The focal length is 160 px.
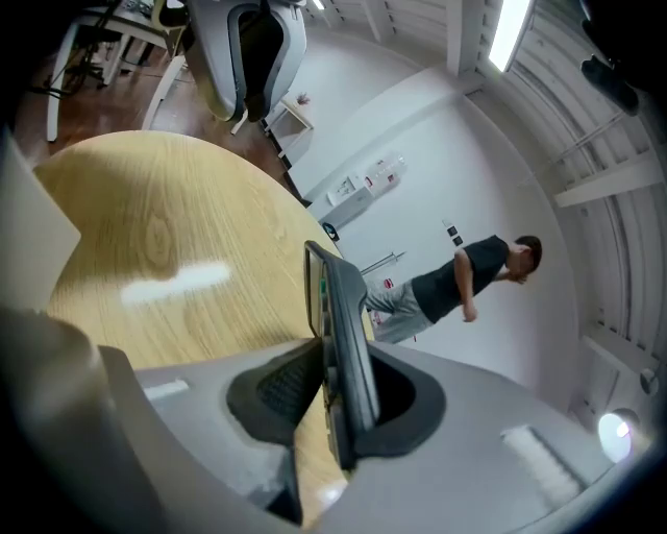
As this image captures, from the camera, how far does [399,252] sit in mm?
1602

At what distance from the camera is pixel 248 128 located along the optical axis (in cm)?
175.2

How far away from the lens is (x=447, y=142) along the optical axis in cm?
119.1

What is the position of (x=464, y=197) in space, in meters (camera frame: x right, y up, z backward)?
(1.275, 0.660, -1.237)

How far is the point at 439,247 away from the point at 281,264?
165.5 centimetres

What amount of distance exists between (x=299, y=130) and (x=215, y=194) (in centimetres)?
265.8

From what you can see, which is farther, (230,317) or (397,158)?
(397,158)

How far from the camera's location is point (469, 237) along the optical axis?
1.276 metres

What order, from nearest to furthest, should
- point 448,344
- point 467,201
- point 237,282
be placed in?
point 237,282 → point 467,201 → point 448,344

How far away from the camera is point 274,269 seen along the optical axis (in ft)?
0.690

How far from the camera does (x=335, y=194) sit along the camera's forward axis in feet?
5.104

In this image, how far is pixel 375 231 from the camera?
1.680 metres

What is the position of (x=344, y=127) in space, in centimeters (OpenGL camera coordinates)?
(9.4, 155.7, -146.1)

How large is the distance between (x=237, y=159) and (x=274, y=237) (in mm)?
182

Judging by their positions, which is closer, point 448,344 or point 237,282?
point 237,282

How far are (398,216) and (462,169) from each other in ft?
2.783

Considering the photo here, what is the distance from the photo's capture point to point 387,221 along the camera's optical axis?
161.4cm
